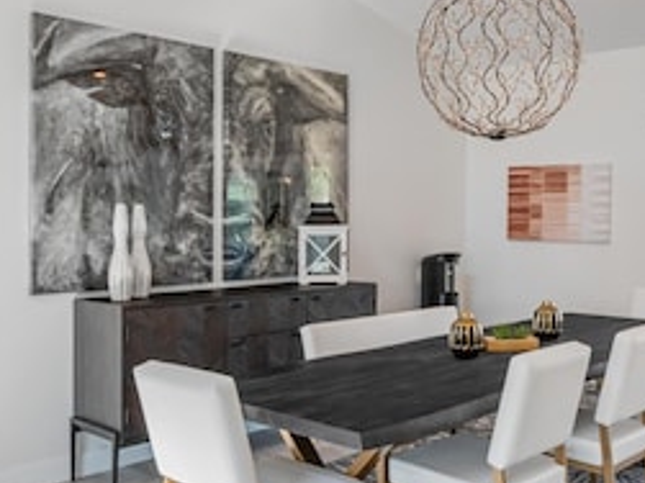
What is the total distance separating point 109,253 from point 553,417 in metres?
2.48

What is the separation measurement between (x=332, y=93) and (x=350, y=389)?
2955 millimetres

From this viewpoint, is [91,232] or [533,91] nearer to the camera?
[91,232]

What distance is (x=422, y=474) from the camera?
2.72m

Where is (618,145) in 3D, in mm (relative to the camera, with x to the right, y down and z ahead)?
(2040, -656, 5533)

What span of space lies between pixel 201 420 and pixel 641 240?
4.07 metres

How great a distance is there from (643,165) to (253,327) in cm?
289

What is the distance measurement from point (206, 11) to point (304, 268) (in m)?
1.54

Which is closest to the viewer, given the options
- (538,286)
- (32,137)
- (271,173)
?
(32,137)

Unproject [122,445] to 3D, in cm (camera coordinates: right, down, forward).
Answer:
(-92, 96, 387)

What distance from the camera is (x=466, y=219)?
21.0 feet

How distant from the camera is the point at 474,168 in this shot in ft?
21.0

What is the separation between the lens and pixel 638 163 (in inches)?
213

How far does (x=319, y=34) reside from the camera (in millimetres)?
5268

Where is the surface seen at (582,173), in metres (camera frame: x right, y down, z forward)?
(1.85, -0.48, 5.71)

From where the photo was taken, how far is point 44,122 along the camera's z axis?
3.97 metres

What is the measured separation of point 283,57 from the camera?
16.5 ft

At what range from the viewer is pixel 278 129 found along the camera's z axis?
4.98m

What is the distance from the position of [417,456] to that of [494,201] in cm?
370

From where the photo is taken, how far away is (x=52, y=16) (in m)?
4.00

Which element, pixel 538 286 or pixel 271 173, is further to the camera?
pixel 538 286

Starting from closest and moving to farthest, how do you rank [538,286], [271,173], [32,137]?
[32,137] → [271,173] → [538,286]
